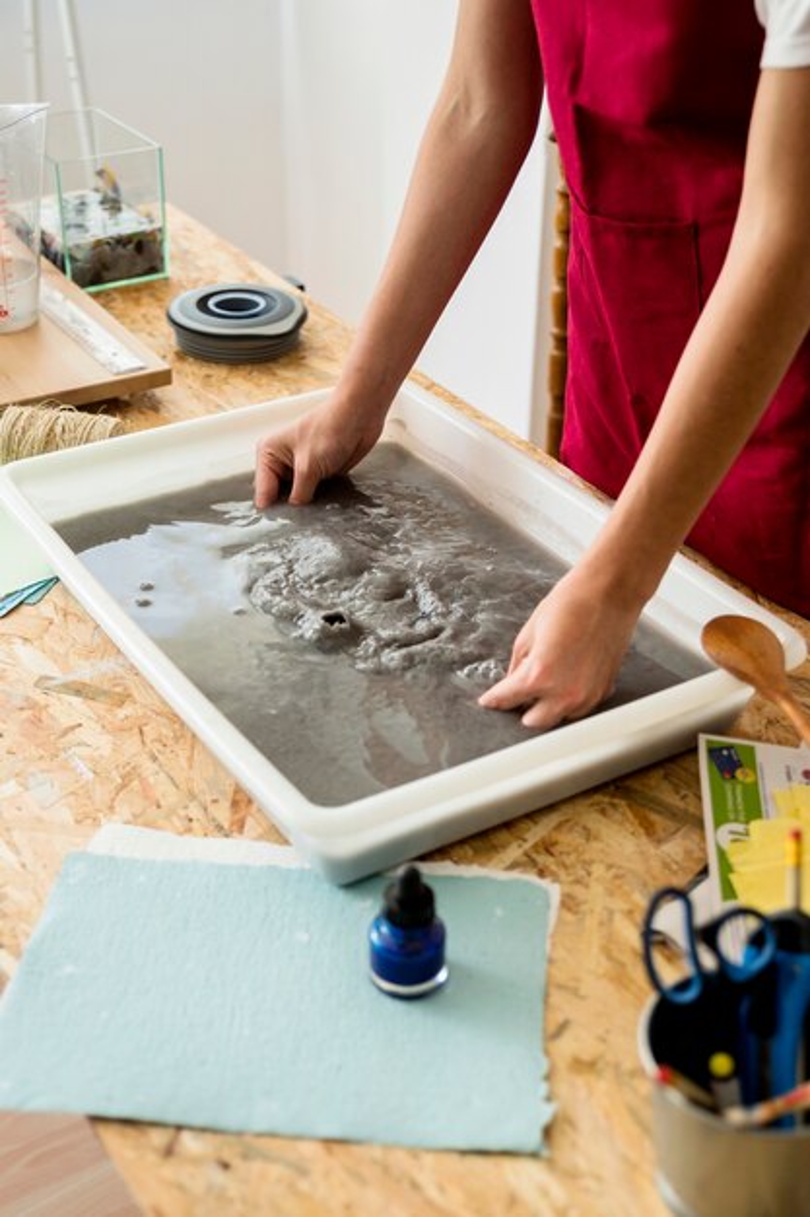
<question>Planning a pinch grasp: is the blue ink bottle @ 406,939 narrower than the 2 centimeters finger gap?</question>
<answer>No</answer>
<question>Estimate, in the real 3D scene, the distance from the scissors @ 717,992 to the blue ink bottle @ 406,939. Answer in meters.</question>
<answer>~0.186 meters</answer>
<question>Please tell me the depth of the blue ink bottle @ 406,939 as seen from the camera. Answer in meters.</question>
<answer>~1.127 meters</answer>
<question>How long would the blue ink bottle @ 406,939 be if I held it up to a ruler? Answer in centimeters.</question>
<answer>~6.8 centimeters</answer>
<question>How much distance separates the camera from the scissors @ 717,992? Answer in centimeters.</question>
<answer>~101.6 centimeters</answer>
